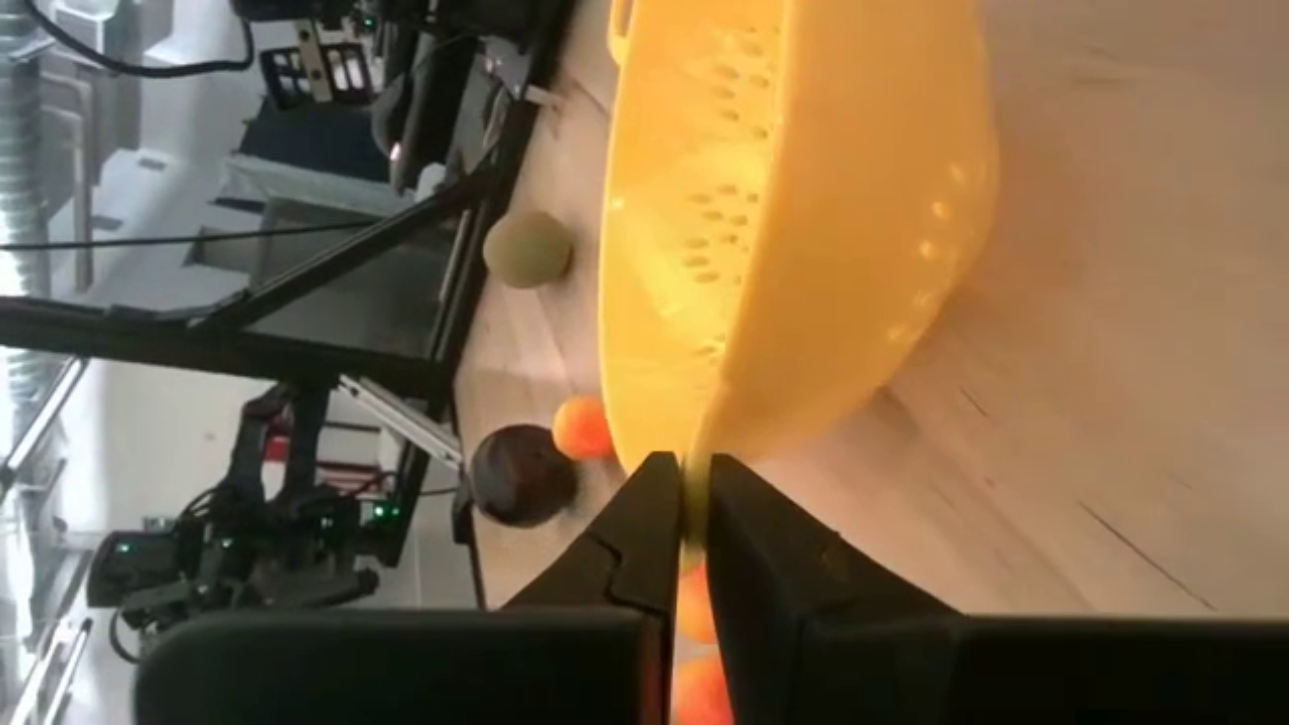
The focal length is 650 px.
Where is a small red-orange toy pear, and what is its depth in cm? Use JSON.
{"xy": [579, 429], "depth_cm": 31.7}
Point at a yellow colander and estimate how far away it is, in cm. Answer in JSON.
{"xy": [802, 148], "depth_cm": 9.1}
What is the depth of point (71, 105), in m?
4.205
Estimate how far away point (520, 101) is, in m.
0.549
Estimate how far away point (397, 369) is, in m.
0.656
